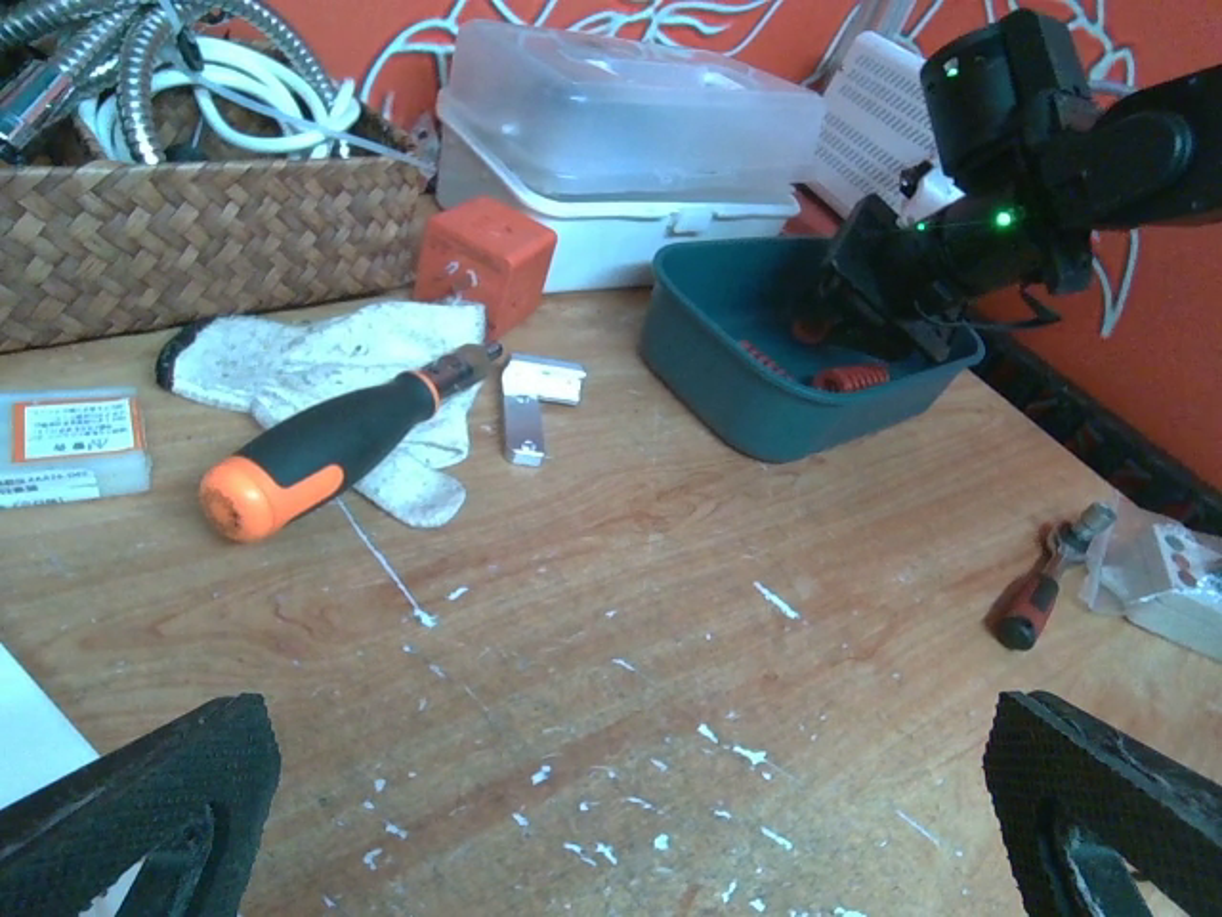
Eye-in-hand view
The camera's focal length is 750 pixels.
The estimated depth of the white box at (x=608, y=239) from the camera is 505 mm.
The estimated width of the orange-handled screwdriver at (x=316, y=453) is 34 mm.
The segment joining the wicker basket at (x=111, y=249) and the white box at (x=608, y=239) has a length of 287 mm.
From where the picture was taken, the orange-handled screwdriver at (x=316, y=453) is about 296 mm away.
